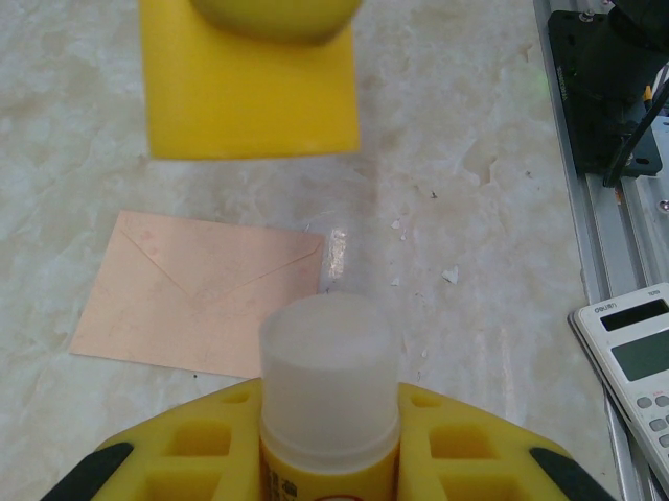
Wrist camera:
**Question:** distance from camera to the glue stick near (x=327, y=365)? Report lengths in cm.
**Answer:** approx. 5.9 cm

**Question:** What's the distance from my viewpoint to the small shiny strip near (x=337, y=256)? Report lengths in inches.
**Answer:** approx. 12.3 in

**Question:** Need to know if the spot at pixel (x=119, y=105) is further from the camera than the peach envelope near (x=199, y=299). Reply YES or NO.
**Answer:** YES

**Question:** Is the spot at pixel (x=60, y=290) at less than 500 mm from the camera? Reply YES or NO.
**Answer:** YES

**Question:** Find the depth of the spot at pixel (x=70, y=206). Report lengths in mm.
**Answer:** approx. 324 mm

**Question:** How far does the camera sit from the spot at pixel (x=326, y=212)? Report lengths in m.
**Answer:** approx. 0.327 m

